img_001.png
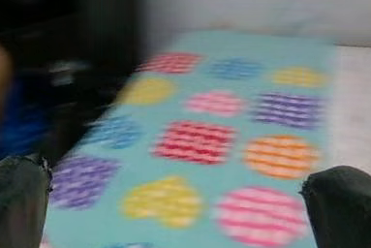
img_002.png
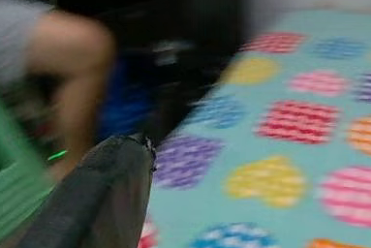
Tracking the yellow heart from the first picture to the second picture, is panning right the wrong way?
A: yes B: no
B
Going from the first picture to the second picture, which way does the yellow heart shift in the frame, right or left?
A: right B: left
A
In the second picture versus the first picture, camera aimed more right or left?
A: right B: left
B
